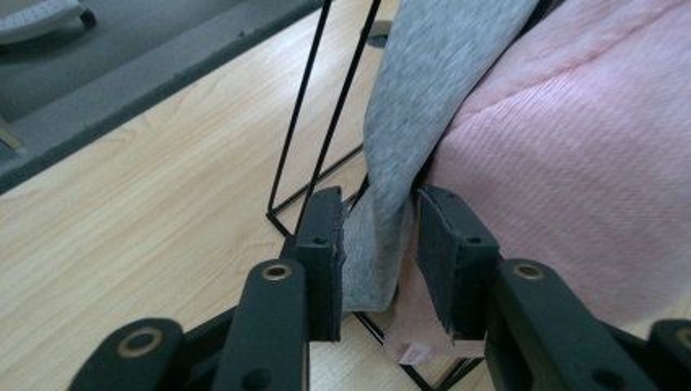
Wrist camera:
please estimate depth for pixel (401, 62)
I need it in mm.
82

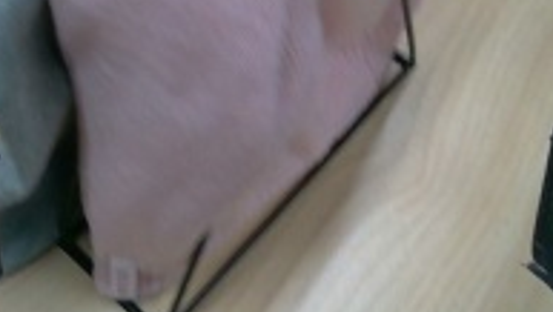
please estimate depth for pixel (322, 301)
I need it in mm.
272

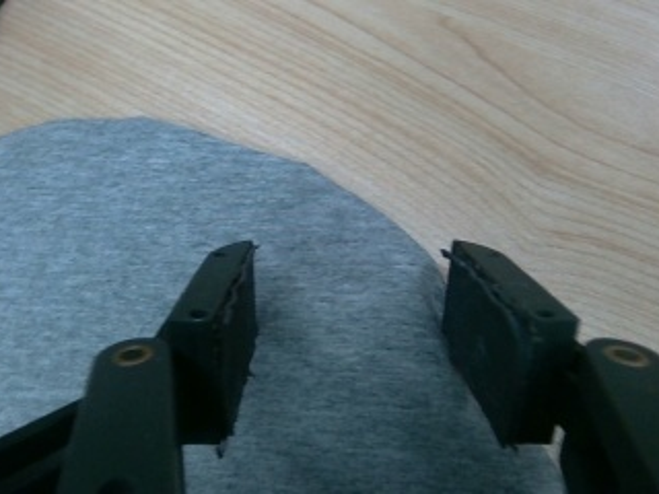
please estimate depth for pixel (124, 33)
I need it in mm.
136

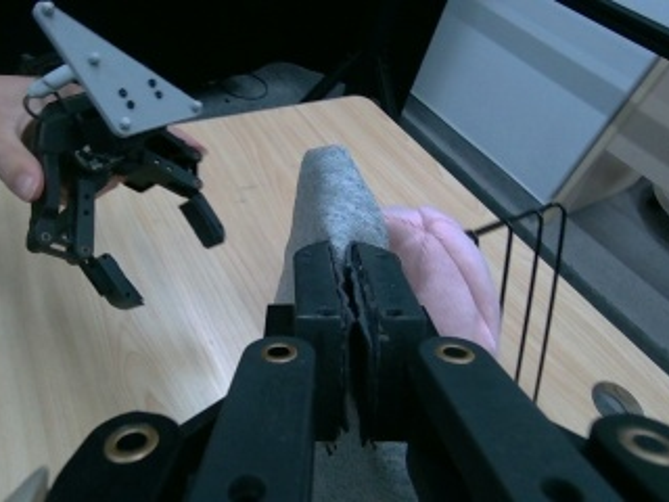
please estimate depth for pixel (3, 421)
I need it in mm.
317

